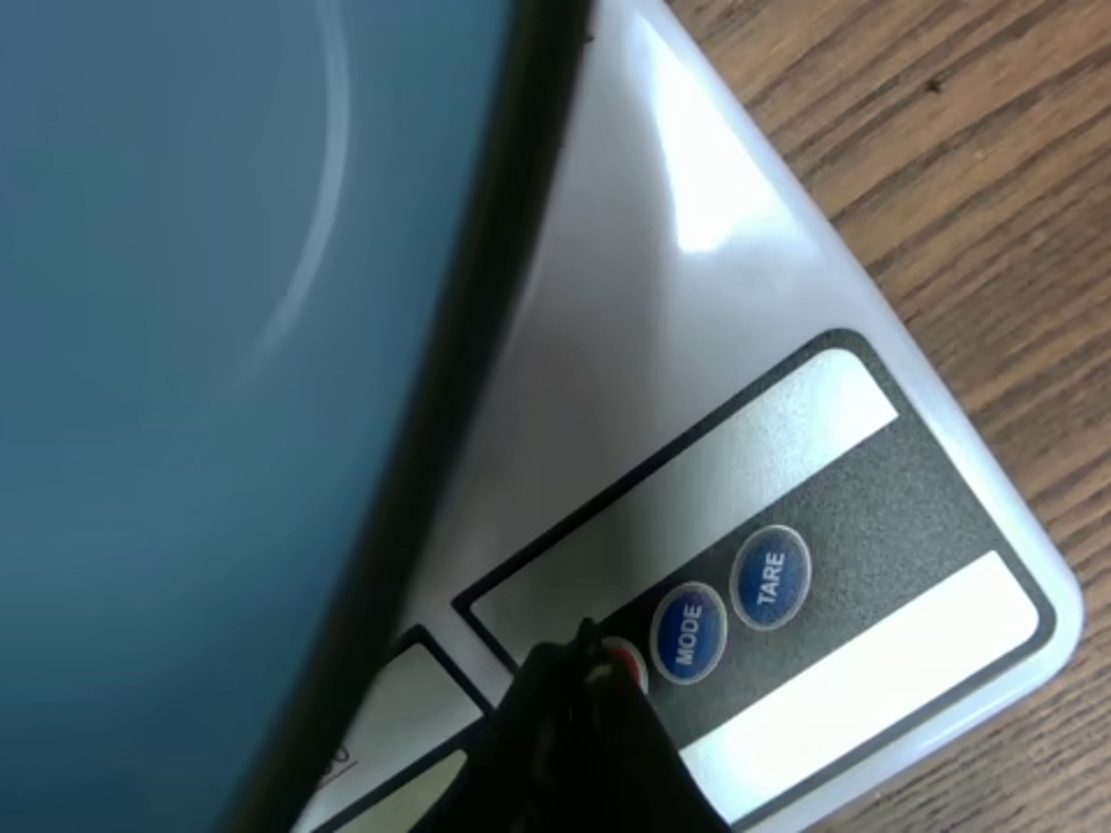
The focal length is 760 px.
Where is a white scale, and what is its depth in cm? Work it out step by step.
Location: (718, 413)
Edge pixels: (479, 416), (1076, 635)
Span in pixels = sqrt((1076 - 479)^2 + (635 - 416)^2) = 636 px
Real span: about 9.1 cm
Distance from the camera = focal length * real span / span in pixels = 760 * 9.1 / 636 = 10.9 cm
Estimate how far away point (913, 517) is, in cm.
10.4
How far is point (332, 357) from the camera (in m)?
0.109
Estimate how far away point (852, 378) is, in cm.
10.1
